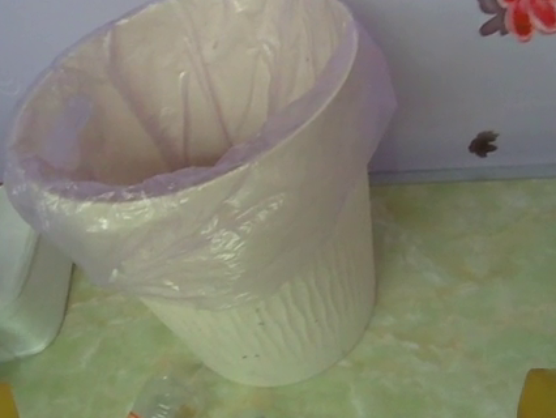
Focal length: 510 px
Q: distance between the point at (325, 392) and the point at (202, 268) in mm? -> 252
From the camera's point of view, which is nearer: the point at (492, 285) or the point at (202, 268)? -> point at (202, 268)
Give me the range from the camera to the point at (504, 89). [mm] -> 562
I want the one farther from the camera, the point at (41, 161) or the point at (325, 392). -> point at (325, 392)
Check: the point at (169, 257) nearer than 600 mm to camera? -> yep
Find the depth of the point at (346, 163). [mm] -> 315
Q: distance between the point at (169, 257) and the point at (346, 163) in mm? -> 122
